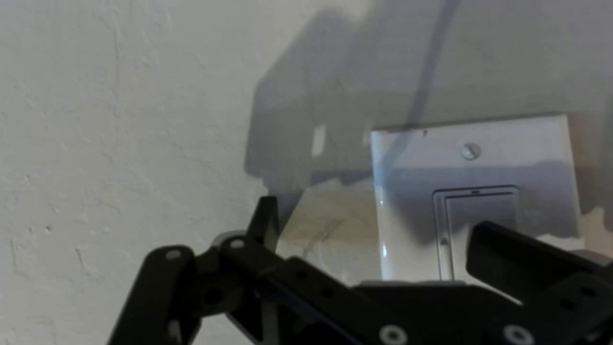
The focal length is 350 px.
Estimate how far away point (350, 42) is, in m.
0.160
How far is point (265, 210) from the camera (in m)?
0.137
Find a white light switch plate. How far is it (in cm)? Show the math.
Pixel: (522, 141)
Endpoints: (376, 211), (577, 194)
Apparent size = √((577 − 376)² + (211 − 194)²) = 202 px
Actual size ≈ 7.7 cm
Distance from the camera = focal length × actual size ÷ apparent size = 350 × 7.7 ÷ 202 = 13.3 cm
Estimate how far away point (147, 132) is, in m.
0.171
